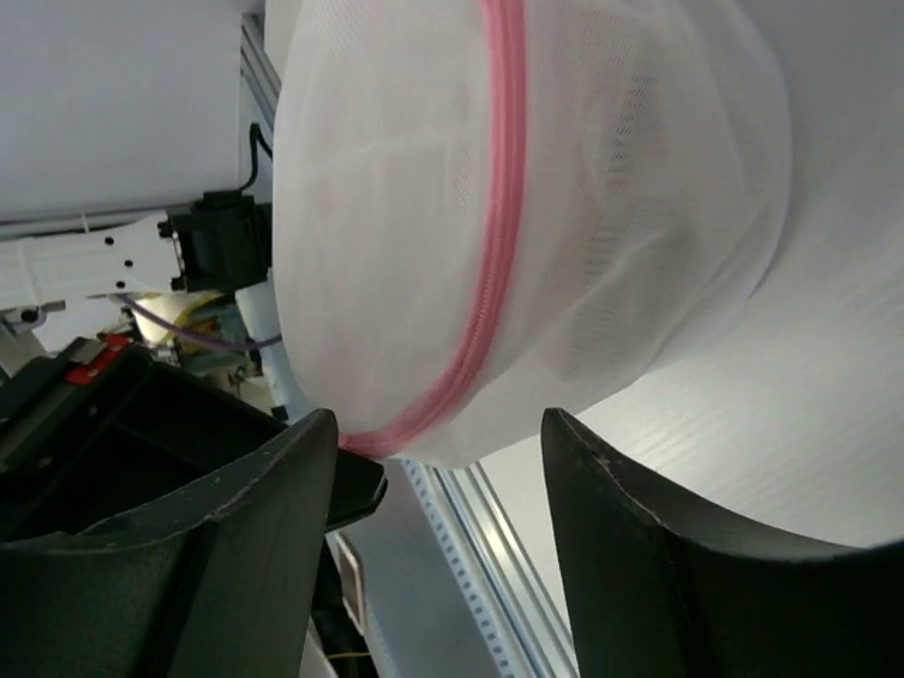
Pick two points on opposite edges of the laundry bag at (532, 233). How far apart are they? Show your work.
Real span ≈ 17.1 cm
Edge pixels: (274, 233), (780, 233)
Span in pixels = 780 - 274 = 506 px
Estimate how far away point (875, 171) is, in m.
0.159
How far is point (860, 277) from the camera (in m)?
0.169
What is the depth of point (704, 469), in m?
0.238
